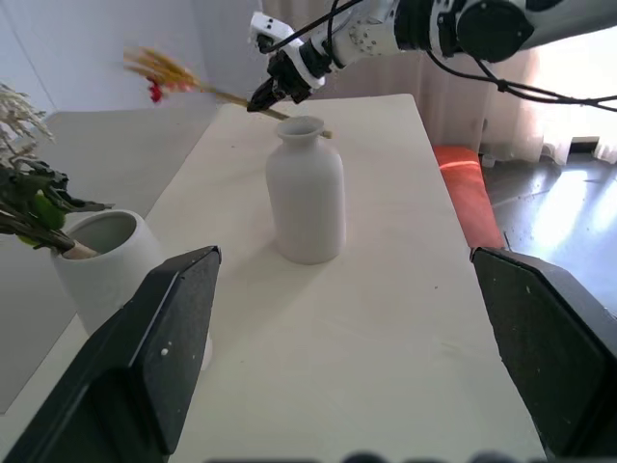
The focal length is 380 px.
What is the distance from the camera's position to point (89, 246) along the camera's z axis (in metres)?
0.25

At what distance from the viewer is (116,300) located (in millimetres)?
232

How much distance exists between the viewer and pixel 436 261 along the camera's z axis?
384mm

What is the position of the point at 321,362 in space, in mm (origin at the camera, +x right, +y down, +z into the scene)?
(9, 103, 305)

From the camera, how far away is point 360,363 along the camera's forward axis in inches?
11.83

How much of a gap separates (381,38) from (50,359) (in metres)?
0.46

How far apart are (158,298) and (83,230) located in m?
0.22

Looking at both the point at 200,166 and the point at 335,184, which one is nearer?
the point at 335,184

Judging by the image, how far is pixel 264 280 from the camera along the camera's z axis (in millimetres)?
385

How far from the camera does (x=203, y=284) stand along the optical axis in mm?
87

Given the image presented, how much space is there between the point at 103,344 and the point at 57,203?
0.515 feet

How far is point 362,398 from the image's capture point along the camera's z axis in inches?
10.88

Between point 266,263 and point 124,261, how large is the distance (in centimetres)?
19.0

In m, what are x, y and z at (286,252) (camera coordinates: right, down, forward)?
(-0.024, 0.019, 0.399)

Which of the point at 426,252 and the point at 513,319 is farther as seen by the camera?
the point at 426,252

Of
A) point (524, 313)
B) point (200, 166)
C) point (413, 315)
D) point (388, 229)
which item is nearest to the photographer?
point (524, 313)

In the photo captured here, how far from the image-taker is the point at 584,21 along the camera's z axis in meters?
0.32

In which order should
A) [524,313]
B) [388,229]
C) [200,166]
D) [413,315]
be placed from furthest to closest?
[200,166], [388,229], [413,315], [524,313]

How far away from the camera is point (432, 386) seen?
0.28 meters

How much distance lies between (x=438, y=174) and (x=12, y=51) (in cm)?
85.4

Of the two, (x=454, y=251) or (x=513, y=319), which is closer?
(x=513, y=319)

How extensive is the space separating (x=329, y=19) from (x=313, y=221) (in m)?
0.27

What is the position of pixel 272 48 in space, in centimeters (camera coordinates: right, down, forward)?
(-4.8, -23.8, 48.2)
